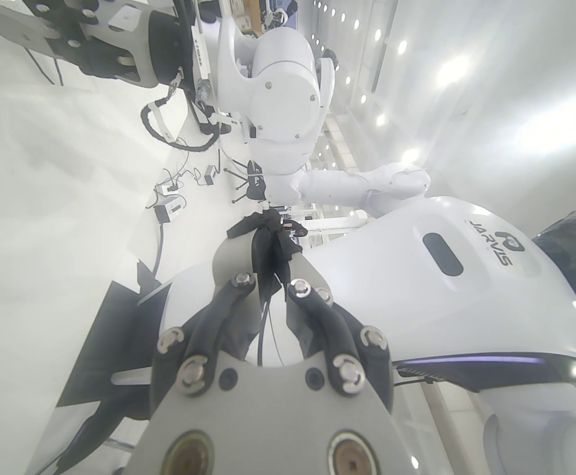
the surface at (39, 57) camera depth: 23 centimetres.
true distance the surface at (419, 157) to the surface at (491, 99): 124 centimetres.
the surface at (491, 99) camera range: 294 centimetres.
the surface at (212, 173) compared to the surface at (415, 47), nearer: The surface at (212, 173).
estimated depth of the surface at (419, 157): 409 centimetres.
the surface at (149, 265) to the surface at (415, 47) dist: 559 centimetres.
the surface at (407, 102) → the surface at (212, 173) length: 429 centimetres.
